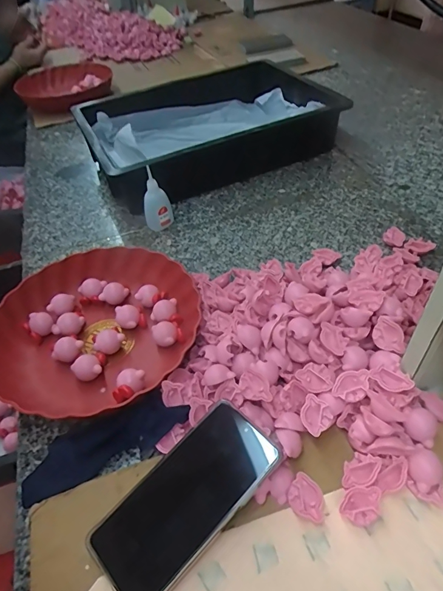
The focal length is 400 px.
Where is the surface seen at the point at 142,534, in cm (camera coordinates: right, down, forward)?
(-6.5, 19.5, 33.0)

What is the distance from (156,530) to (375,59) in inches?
45.31

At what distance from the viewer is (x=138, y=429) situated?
0.386 metres

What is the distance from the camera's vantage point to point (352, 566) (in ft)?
1.029

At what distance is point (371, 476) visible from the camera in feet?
1.122

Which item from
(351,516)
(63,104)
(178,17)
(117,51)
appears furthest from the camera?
(178,17)

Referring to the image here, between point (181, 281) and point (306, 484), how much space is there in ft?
0.873

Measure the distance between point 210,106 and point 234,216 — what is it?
1.217 feet

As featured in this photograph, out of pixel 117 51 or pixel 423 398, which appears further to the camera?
pixel 117 51

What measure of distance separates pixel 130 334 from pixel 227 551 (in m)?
0.264

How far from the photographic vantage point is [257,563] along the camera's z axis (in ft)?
1.042

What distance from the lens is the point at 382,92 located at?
0.911 m

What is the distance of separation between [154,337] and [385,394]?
250 mm

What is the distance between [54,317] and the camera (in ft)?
1.610

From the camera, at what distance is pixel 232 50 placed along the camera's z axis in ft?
3.804

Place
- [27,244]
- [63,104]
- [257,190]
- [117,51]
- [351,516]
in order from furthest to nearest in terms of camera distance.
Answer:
[117,51] > [63,104] > [257,190] > [27,244] > [351,516]

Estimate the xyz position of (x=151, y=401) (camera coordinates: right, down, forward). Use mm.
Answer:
(-66, 101, 383)

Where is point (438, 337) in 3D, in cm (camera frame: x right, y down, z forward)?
(17.2, 3.3, 32.0)

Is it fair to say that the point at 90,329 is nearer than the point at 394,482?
No

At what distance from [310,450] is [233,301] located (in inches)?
7.11

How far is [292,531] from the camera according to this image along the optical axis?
33.3 cm

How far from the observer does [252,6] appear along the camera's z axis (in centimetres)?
133.9
